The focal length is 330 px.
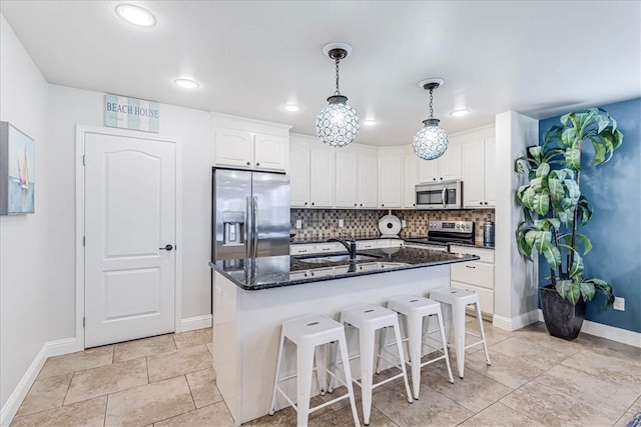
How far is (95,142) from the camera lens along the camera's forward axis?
3002 millimetres

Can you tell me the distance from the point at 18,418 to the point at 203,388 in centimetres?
106

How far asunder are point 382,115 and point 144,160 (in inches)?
100

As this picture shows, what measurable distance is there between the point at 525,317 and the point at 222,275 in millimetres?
3397

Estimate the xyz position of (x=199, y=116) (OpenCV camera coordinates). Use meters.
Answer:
(-1.30, -1.05, 3.52)

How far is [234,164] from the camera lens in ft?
12.1

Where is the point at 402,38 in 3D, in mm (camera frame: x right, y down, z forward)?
(517, -1110, 2061)

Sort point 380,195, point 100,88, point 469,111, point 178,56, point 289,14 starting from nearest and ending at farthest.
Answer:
1. point 289,14
2. point 178,56
3. point 100,88
4. point 469,111
5. point 380,195

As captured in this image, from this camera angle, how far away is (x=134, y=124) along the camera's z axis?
10.4ft

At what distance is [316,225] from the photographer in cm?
500

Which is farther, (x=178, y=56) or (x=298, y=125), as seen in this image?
(x=298, y=125)

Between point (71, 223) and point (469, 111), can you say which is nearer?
point (71, 223)

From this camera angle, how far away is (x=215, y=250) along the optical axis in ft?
11.3

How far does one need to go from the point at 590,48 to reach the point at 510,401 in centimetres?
240

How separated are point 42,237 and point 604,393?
438cm

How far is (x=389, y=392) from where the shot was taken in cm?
224

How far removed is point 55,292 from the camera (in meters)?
2.86

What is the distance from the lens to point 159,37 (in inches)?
81.1

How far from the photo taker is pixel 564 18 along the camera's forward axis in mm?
1845

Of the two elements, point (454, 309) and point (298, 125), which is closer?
point (454, 309)

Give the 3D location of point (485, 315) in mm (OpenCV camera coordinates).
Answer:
(1934, 1199, 3820)

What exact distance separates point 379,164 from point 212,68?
131 inches

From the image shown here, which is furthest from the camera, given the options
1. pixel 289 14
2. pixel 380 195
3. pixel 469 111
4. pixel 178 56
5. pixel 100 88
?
pixel 380 195
